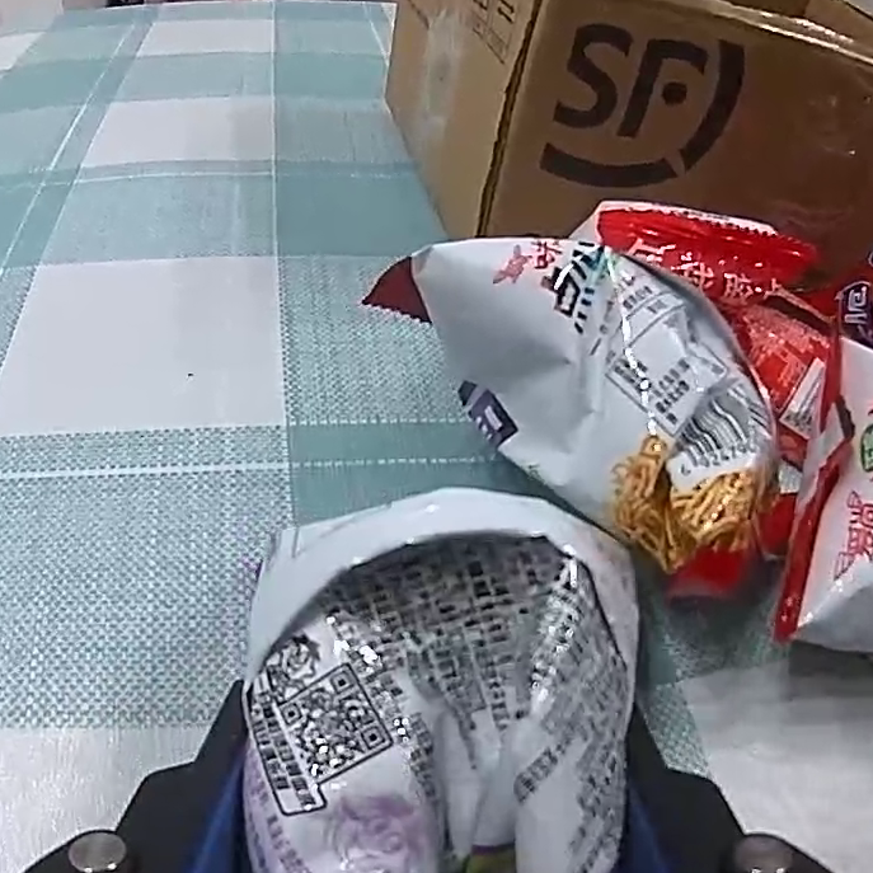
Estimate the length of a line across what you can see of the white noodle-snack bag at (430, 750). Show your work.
Physical span ≈ 5.4 cm
Opposite edges: (247, 750), (623, 750)
Apparent span = 623 - 247 = 376 px
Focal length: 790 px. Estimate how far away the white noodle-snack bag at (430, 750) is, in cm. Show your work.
Depth = focal length × physical span / apparent span = 790 × 5.4 / 376 = 11.3 cm
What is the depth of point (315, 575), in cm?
11.8
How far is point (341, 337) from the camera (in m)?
0.26
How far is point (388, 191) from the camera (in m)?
0.33
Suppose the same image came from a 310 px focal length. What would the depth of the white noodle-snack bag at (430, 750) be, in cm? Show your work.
Depth = focal length × physical span / apparent span = 310 × 5.4 / 376 = 4.5 cm
